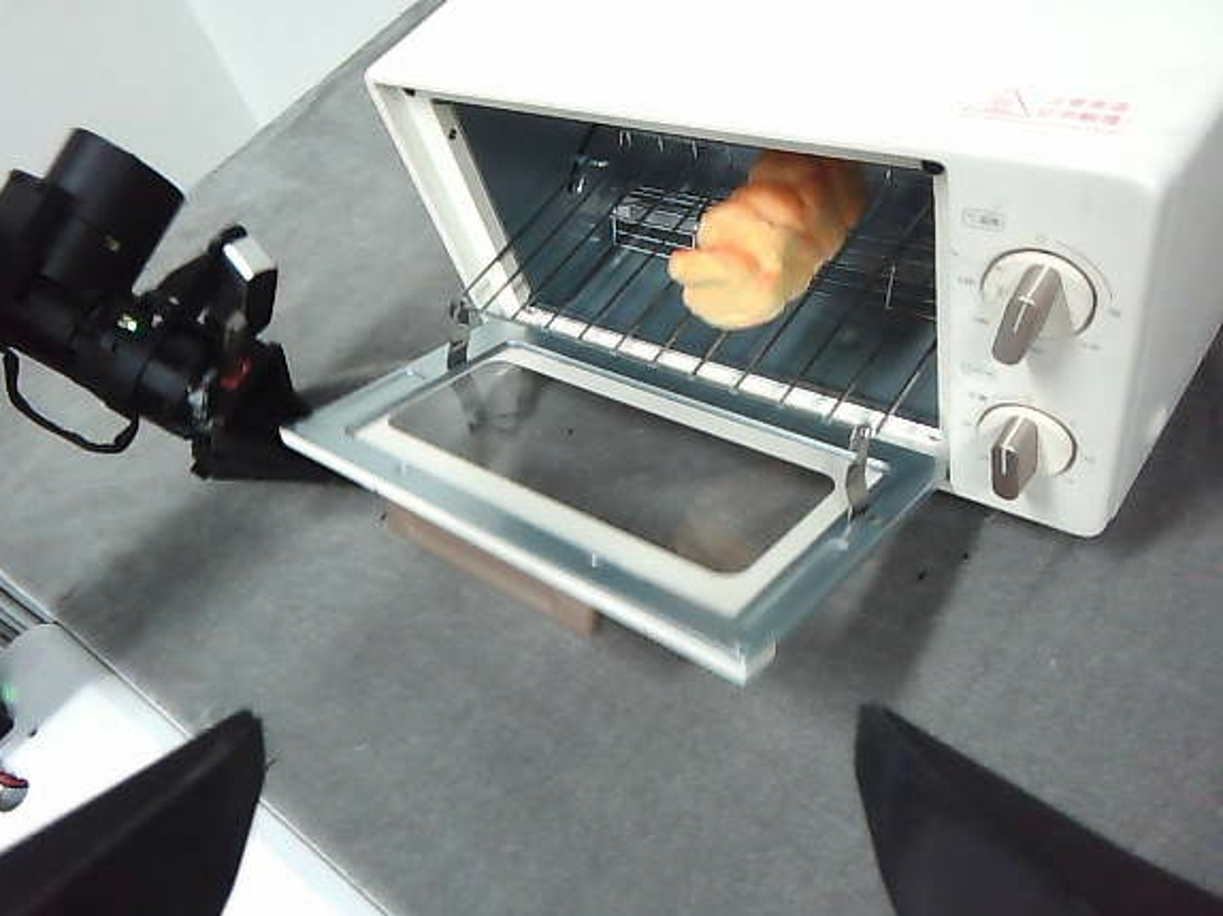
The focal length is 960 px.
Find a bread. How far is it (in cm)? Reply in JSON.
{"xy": [765, 239], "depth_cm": 42.4}
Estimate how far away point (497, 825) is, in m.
0.431
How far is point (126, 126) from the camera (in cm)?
148.8
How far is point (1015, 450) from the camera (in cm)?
36.3
